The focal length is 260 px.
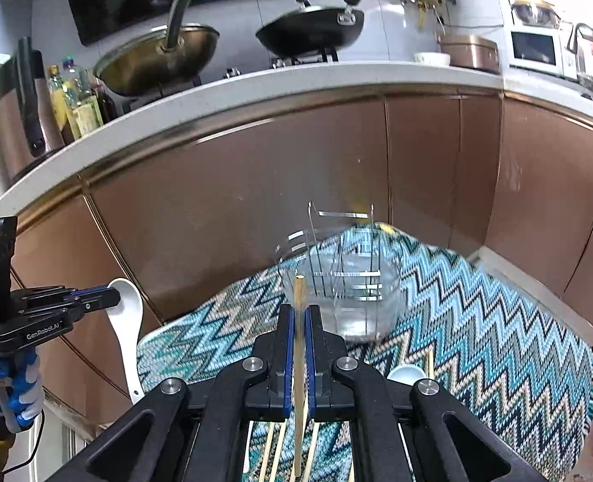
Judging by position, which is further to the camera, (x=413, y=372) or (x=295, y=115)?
(x=295, y=115)

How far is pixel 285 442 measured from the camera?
0.751 ft

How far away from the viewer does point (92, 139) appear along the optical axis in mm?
272

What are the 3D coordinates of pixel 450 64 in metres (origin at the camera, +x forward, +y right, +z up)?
(0.891, 0.741, 0.856)

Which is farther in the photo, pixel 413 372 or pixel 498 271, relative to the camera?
pixel 498 271

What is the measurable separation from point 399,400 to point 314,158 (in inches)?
17.03

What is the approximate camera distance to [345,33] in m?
0.517

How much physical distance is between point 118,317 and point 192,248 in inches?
9.15

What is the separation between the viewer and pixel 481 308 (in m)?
0.319

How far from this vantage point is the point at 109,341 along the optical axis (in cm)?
44.7

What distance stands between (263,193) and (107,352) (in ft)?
1.687

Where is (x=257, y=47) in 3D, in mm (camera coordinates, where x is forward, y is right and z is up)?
(763, -143, 709)

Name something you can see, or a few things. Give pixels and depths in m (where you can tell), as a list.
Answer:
- spoon [127, 321]: 0.209 m
- bamboo chopstick [299, 364]

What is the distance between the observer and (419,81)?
447mm

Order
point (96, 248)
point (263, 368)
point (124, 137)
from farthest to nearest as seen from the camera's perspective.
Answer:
point (96, 248), point (124, 137), point (263, 368)

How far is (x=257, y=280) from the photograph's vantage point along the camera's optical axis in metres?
0.468

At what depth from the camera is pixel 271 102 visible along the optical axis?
0.371 meters

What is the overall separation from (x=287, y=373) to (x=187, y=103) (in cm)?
37.1
